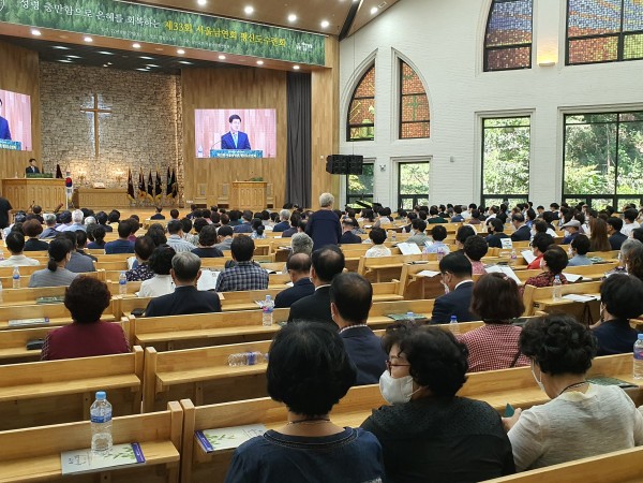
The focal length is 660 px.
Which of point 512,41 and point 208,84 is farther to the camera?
point 208,84

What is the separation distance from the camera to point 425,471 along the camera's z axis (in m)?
2.00

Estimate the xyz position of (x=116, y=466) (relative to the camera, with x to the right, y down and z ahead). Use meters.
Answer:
(-0.72, 0.79, 2.28)

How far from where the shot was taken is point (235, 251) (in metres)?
5.73

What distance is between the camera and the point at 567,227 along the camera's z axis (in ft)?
32.4

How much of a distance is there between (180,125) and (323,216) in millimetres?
16790

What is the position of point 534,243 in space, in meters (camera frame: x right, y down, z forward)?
(2.20, 0.02, 6.96)

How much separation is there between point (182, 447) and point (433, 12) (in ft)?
63.6

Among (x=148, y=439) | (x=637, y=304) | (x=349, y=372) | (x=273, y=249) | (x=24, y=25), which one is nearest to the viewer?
(x=349, y=372)

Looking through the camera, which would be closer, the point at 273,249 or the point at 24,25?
the point at 273,249

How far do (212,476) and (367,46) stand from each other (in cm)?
1984

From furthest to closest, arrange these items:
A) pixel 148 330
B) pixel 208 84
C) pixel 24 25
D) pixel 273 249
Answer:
pixel 208 84, pixel 24 25, pixel 273 249, pixel 148 330

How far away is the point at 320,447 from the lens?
1.69 m

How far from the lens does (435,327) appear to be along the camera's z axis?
2.27 m

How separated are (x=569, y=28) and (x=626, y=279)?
54.1 feet

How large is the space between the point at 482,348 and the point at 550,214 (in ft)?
38.2

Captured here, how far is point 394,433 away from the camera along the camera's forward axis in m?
2.03

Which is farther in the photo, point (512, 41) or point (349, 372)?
point (512, 41)

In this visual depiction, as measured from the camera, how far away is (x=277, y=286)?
6.47m

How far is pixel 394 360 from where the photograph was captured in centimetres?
234

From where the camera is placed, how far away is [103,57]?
21.0 m

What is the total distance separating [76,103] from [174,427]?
22.4 meters

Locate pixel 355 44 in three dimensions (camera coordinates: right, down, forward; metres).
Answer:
(1.08, -6.34, 21.34)
